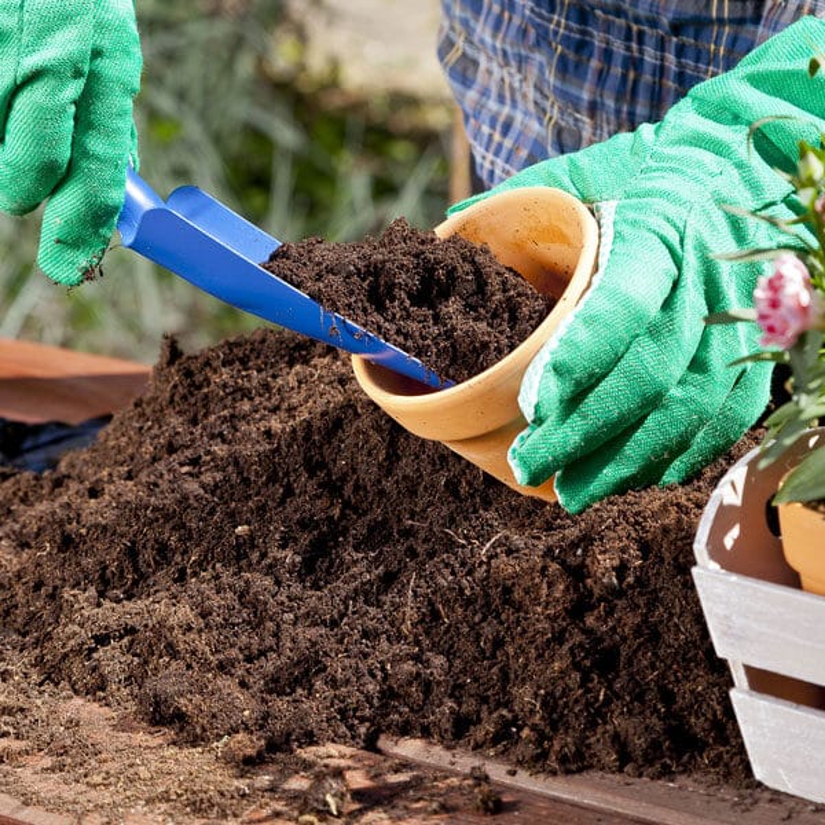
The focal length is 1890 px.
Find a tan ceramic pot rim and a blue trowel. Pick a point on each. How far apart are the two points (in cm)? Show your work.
Tan ceramic pot rim: at (536, 336), depth ≈ 85.6 cm
Blue trowel: at (241, 271), depth ≈ 88.1 cm
Gap across the image ≈ 14.0 cm
Depth gap = 88.1 − 85.6 = 2.5 cm
Total distance = √(gap across the image² + depth gap²) = √(14.0² + 2.5²) = 14.2 cm
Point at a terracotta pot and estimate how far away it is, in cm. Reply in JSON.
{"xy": [492, 393], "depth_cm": 85.7}
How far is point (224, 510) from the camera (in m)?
0.966
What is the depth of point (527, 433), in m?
0.861
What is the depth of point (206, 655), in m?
0.884
